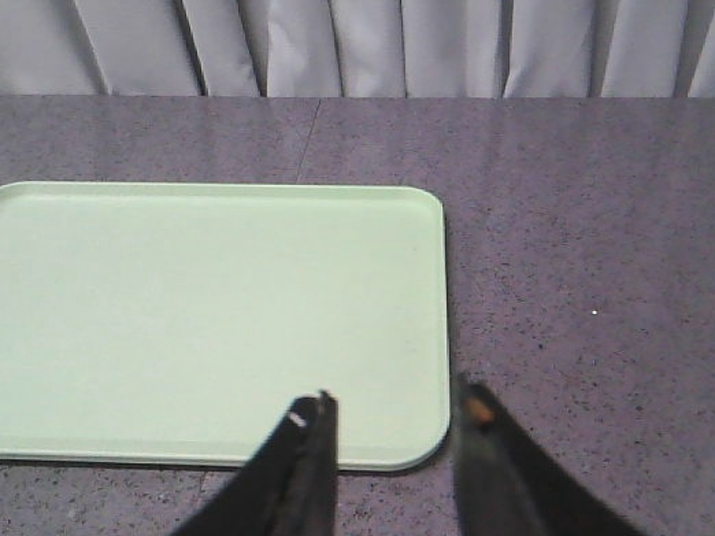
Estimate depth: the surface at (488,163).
0.600 m

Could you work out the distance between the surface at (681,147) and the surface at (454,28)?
0.245 m

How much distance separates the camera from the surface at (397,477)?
0.353 m

